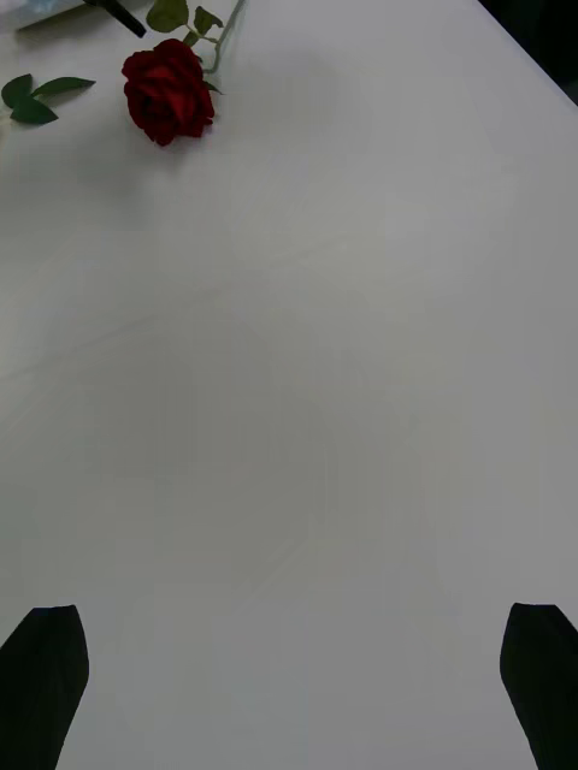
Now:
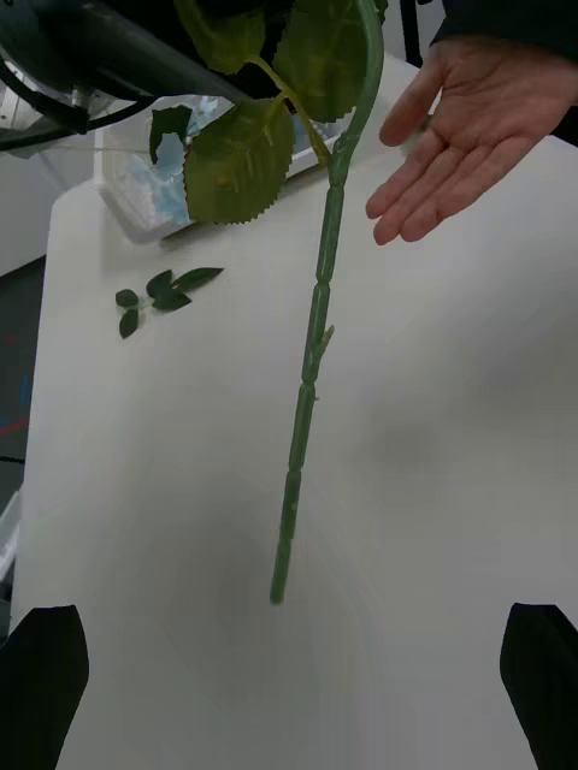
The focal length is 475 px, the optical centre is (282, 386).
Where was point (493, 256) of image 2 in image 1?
[368, 104]
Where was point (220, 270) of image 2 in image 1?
[91, 83]
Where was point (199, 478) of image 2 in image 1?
[70, 305]
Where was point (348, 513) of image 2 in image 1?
[209, 338]
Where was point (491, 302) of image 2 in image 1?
[359, 151]
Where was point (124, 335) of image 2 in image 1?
out of view
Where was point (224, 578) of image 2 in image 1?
[96, 392]
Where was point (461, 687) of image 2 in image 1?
[286, 466]
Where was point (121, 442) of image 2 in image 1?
out of view
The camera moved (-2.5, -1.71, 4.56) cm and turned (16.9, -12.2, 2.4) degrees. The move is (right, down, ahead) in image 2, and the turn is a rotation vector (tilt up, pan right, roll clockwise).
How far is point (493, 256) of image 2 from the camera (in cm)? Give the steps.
Same point in image 1: (368, 104)
Lens distortion: small
Without the rotation = (368, 104) rotated by (-16.9, 12.2, -2.4) degrees = (453, 255)
Shift in x = 453 - 493 = -40 px
Pixels from centre = 453 - 282 = 171 px
Depth = (focal length * move right - pixels from centre * move ahead) / shift = (475 * (-2.5) - 171 * 4.56) / (-40) = (-1187.5 - 779.76) / (-40) = -1967.26 / (-40) = 49.2 cm
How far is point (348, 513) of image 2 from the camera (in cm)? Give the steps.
Same point in image 1: (209, 338)
Lens distortion: small
Without the rotation = (209, 338) rotated by (-16.9, 12.2, -2.4) degrees = (312, 481)
Shift in x = 312 - 348 = -36 px
Pixels from centre = 312 - 282 = 30 px
Depth = (focal length * move right - pixels from centre * move ahead) / shift = (475 * (-2.5) - 30 * 4.56) / (-36) = (-1187.5 - 136.8) / (-36) = -1324.3 / (-36) = 36.8 cm
